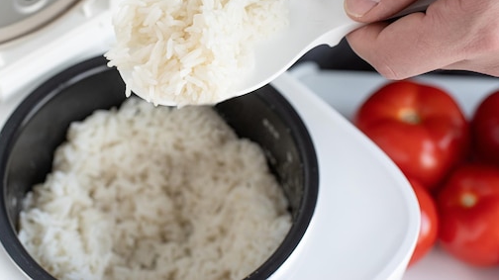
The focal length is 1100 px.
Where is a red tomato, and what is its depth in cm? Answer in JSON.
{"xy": [416, 129], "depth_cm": 65.0}
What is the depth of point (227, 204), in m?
0.59
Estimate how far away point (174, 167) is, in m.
0.61
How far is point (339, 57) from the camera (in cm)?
77.5
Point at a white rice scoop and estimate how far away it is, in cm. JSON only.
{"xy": [307, 37], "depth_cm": 51.2}
